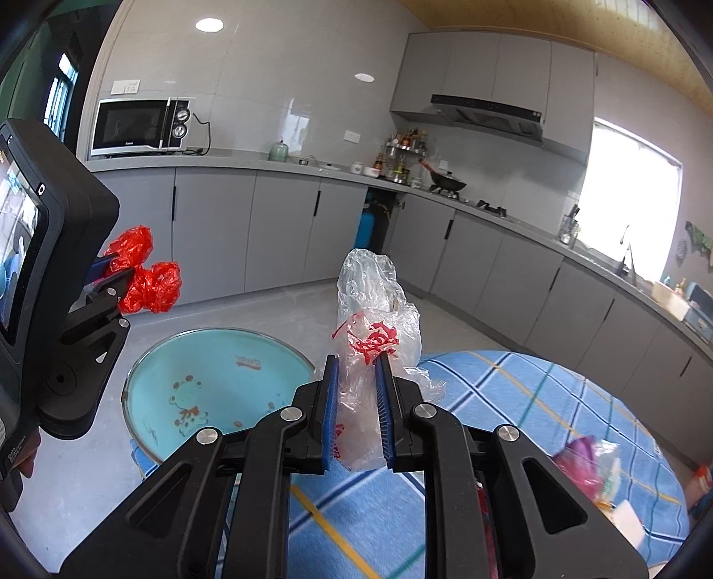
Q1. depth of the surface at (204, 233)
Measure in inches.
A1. ~43.0 in

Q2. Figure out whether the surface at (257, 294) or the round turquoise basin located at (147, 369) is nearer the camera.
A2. the round turquoise basin located at (147, 369)

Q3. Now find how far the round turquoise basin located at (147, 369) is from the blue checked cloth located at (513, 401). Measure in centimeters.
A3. ~45.1 cm

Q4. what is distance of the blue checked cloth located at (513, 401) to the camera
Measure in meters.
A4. ~0.296 m

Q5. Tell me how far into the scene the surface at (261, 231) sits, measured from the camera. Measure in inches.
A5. ~51.4 in

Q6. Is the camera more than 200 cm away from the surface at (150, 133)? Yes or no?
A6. no

